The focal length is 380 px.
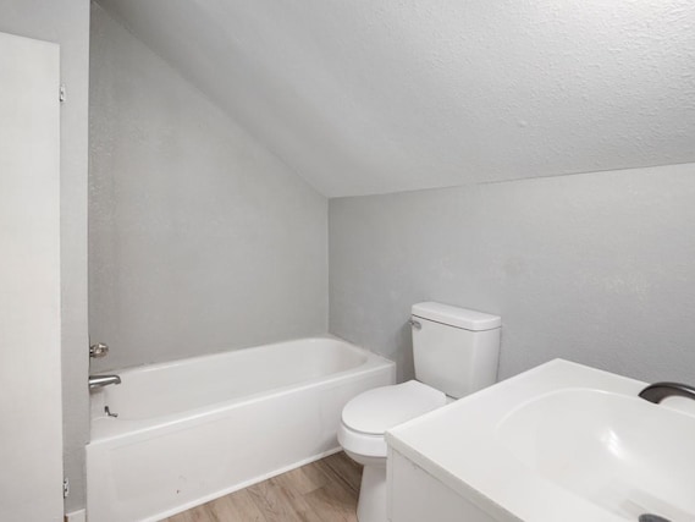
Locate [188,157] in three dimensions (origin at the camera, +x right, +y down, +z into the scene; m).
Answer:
(-0.95, -0.62, 2.25)

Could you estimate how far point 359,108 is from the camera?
1.67 metres

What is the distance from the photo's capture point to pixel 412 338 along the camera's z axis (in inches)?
81.4

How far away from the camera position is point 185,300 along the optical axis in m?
2.31

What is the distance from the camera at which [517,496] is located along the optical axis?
2.01 ft

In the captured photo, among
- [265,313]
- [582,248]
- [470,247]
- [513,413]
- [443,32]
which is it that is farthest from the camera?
[265,313]

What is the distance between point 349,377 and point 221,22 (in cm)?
181

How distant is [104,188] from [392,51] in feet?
5.44

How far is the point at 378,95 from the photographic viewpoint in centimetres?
154

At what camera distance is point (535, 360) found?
5.11ft

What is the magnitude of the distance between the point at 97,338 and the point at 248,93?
1552 mm

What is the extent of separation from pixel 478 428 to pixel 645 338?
0.83 m

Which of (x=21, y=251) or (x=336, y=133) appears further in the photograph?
(x=336, y=133)

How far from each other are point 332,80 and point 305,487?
1.86m

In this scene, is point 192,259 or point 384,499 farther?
point 192,259

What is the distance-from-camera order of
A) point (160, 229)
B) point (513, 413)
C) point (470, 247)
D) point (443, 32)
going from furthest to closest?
point (160, 229), point (470, 247), point (443, 32), point (513, 413)

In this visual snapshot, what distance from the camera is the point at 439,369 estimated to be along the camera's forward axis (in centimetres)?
178

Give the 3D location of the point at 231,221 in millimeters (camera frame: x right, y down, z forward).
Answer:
(-745, -250, 2425)

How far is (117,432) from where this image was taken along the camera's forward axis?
1538 mm

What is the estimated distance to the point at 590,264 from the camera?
4.50ft

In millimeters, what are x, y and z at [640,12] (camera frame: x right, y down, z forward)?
(674, -570, 878)

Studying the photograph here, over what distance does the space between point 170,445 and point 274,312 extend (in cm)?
115

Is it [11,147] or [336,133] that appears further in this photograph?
[336,133]
